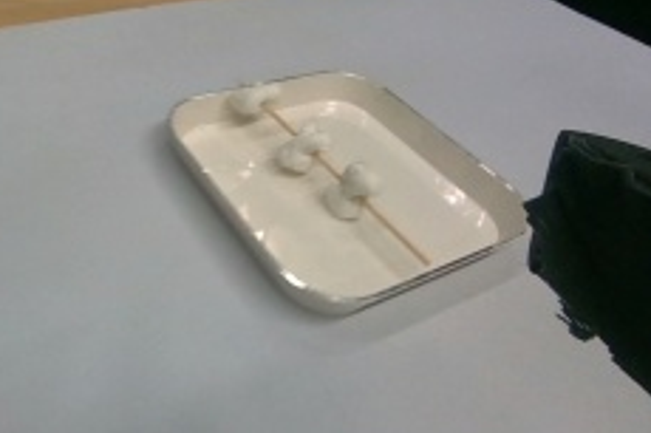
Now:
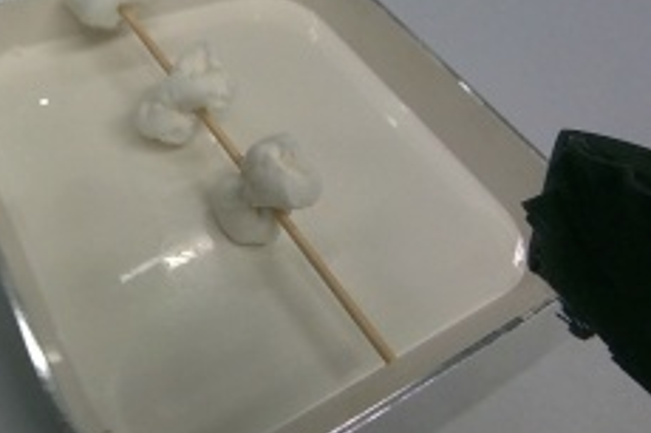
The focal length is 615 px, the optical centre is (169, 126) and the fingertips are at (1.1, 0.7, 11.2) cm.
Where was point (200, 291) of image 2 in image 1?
[325, 239]
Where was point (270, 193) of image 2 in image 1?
[360, 187]
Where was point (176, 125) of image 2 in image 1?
[302, 161]
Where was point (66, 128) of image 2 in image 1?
[240, 165]
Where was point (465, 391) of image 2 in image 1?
[467, 290]
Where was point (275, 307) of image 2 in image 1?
[365, 246]
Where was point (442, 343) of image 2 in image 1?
[455, 259]
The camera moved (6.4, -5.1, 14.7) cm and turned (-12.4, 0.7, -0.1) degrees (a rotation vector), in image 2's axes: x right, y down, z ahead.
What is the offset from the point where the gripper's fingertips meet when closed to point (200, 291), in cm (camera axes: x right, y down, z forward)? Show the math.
Same point in image 1: (325, 239)
Lens distortion: small
With the camera's turn undone = (325, 239) rotated by (12.4, -0.7, 0.1) degrees = (315, 105)
Shift in y = 105 - 291 = -186 px
Pixels from centre = 105 - 126 = -21 px
Depth = (focal length * move down - pixels from centre * move ahead) / shift = (615 * (-5.1) - (-21) * 14.7) / (-186) = (-3136.5 - (-308.7)) / (-186) = -2827.8 / (-186) = 15.2 cm
Right of the camera = (x - centre x) * depth / focal length = (200 - 169) * 15.2 / 615 = 0.8 cm
Down from the camera = (y - centre y) * depth / focal length = (291 - 126) * 15.2 / 615 = 4.1 cm
From the fingertips = (right, down, depth) - fingertips = (0.8, 4.1, 15.2) - (1.1, 0.7, 11.2) = (-0.3, 3.4, 4.0) cm
Between the fingers? no
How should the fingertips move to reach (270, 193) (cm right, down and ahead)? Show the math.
Same point in image 1: (360, 187)
Lens distortion: small
With the camera's turn undone = (360, 187) rotated by (12.4, -0.7, 0.1) degrees = (352, 54)
Shift in y = 54 - 193 = -139 px
Pixels from centre = 54 - 126 = -72 px
Depth = (focal length * move down - pixels from centre * move ahead) / shift = (615 * (-5.1) - (-72) * 14.7) / (-139) = (-3136.5 - (-1058.4)) / (-139) = -2078.1 / (-139) = 15.0 cm
Right of the camera = (x - centre x) * depth / focal length = (270 - 169) * 15.0 / 615 = 2.5 cm
Down from the camera = (y - centre y) * depth / focal length = (193 - 126) * 15.0 / 615 = 1.6 cm
From the fingertips = (right, down, depth) - fingertips = (2.5, 1.6, 15.0) - (1.1, 0.7, 11.2) = (1.4, 0.9, 3.8) cm
Between the fingers? no
